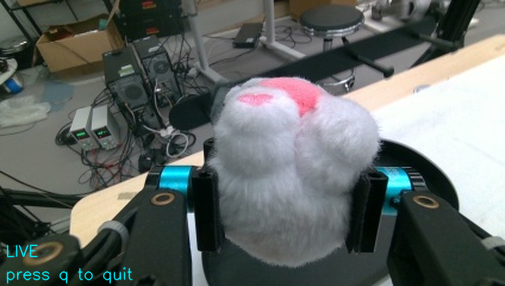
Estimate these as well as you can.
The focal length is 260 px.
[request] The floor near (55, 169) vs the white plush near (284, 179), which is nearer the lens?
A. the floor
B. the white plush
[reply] B.
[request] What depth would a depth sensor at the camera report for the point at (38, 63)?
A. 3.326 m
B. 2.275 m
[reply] B.
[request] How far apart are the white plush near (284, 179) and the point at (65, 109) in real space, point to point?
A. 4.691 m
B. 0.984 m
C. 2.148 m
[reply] C.
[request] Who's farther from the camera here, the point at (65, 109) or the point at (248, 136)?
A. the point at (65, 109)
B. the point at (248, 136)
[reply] A.
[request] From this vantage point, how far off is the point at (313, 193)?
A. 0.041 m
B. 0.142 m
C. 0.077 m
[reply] C.
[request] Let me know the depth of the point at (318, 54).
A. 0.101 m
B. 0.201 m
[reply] B.
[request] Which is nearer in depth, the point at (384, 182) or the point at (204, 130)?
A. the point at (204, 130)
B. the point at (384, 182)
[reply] B.
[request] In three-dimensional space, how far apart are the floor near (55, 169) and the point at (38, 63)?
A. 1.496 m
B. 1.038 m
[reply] A.
